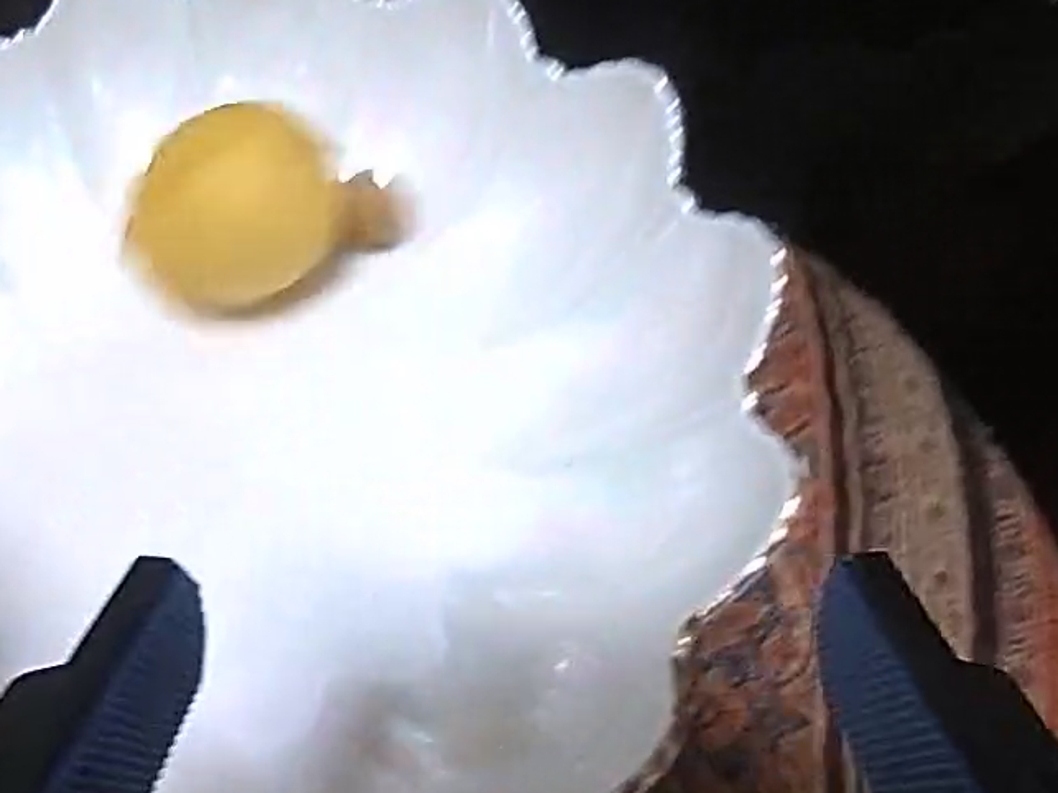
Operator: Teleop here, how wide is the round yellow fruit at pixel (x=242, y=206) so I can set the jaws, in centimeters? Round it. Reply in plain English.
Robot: The real-world width of the round yellow fruit at pixel (x=242, y=206) is close to 6 cm.
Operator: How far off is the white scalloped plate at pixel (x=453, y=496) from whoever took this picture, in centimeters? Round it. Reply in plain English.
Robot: The camera is separated from the white scalloped plate at pixel (x=453, y=496) by 26 cm.
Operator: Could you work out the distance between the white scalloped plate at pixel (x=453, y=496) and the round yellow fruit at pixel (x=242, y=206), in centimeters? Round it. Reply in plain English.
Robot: Between the white scalloped plate at pixel (x=453, y=496) and the round yellow fruit at pixel (x=242, y=206), the distance is 9 cm.
